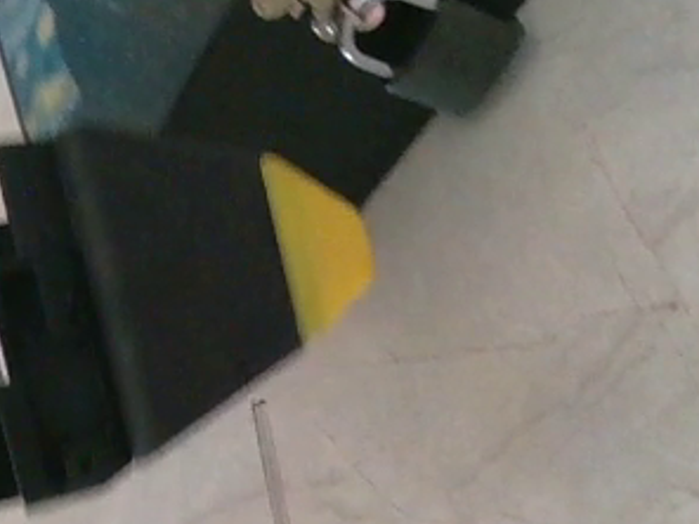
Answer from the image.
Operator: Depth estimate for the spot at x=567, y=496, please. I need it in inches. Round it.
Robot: 10 in
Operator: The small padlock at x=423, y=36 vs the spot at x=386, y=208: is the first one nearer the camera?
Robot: Yes
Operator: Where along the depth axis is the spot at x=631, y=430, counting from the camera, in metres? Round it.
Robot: 0.23 m
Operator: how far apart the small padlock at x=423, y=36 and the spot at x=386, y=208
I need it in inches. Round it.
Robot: 3 in
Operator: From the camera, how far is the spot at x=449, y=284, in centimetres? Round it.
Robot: 29 cm
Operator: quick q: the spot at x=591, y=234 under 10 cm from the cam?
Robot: No
